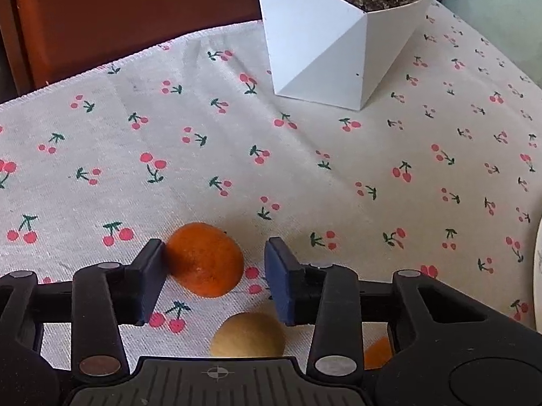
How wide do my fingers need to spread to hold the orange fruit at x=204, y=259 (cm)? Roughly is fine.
about 3cm
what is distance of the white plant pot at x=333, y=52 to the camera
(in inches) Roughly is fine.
about 8in
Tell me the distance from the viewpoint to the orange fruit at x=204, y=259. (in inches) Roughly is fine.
about 5in
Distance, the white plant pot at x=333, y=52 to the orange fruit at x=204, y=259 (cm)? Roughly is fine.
about 13cm
